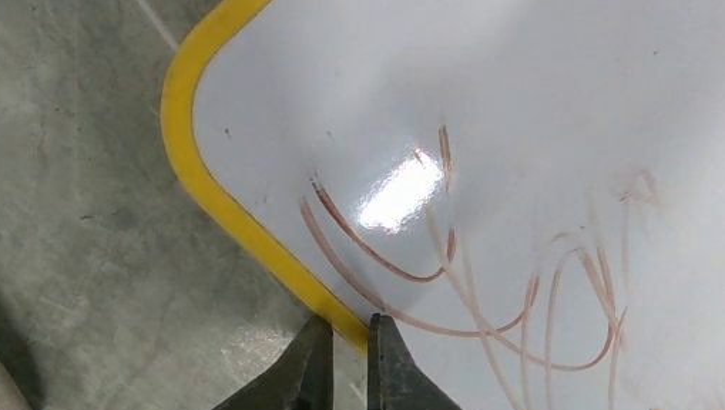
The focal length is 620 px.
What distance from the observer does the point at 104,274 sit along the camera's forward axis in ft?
0.45

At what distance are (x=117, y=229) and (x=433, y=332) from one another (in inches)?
3.18

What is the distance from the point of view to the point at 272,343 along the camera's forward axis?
15.2cm

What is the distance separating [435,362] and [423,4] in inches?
3.53

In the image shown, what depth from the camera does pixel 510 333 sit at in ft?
0.54

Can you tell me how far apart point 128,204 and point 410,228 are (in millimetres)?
64

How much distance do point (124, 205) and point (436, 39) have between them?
0.247 feet

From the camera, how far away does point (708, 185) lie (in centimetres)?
15.7

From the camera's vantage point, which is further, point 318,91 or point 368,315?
point 368,315

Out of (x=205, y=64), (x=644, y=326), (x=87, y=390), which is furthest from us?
(x=644, y=326)

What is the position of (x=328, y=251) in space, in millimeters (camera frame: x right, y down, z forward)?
(-8, 11, 146)

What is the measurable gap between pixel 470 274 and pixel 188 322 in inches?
2.76

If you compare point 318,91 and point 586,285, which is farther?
point 586,285

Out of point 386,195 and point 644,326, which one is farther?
point 644,326

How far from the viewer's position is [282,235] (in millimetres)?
142

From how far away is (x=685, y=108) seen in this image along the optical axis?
148mm

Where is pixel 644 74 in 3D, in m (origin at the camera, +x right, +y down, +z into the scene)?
(0.066, -0.030, 0.143)

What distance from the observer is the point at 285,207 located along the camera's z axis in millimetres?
140

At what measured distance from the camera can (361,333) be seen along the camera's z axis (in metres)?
0.15

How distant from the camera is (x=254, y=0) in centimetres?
12.4

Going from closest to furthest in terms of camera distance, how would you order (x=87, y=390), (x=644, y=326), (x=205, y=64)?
(x=205, y=64)
(x=87, y=390)
(x=644, y=326)

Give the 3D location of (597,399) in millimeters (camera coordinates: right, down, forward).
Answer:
(71, 58, 178)

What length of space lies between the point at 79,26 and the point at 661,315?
162 millimetres
